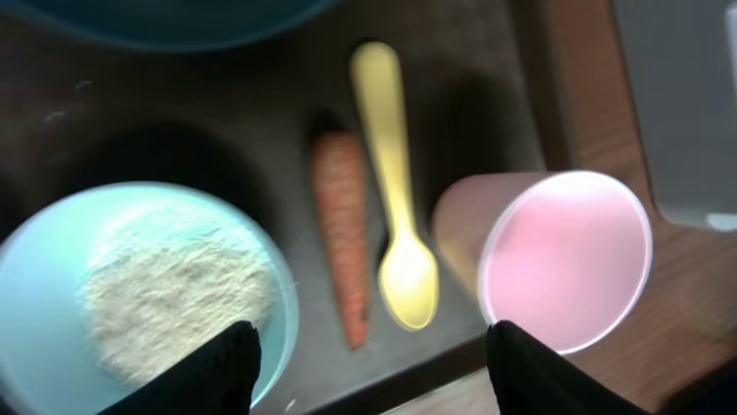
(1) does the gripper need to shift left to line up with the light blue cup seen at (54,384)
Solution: Yes
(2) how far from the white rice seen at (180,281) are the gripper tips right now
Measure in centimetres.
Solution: 14 centimetres
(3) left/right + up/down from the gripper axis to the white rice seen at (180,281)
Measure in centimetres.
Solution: Left: 10 centimetres, then down: 5 centimetres
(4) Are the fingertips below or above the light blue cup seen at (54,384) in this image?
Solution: Above
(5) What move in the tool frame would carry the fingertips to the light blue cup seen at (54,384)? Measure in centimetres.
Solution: Left: 14 centimetres, then down: 7 centimetres, then forward: 4 centimetres
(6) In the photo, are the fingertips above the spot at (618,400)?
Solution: Yes
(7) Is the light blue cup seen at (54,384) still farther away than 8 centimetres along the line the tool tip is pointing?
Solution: No
